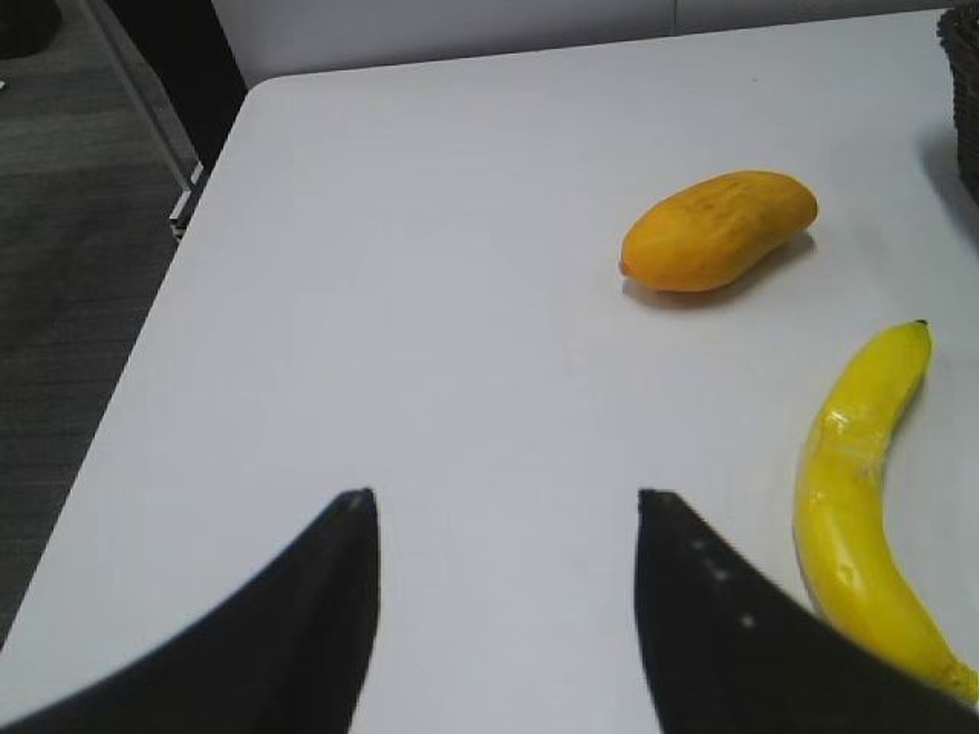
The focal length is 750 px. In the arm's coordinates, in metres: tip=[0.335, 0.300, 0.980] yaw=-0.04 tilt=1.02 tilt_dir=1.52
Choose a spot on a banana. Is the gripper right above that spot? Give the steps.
Banana: at (865, 506)
Going straight down, the gripper lands: below the image
Gap right in the image ~ 0.159 m
Gap up in the image ~ 0.098 m
Image right, in the arm's axes = (cos(yaw), sin(yaw)) = (cos(-0.04), sin(-0.04)) = (0.999, -0.040)
Image up, in the arm's axes = (-sin(yaw), cos(yaw)) = (0.040, 0.999)
Move = gap right * image right + gap up * image up = 0.159 * (0.999, -0.040) + 0.098 * (0.040, 0.999) = (0.163, 0.092) m
New position = tip + move = (0.335, 0.300) + (0.163, 0.092) = (0.498, 0.392) m
Distance to move = sqrt(0.163**2 + 0.092**2) = 0.187 m
Lined up (within 0.02 m)? 0.187 >= 0.02, so no
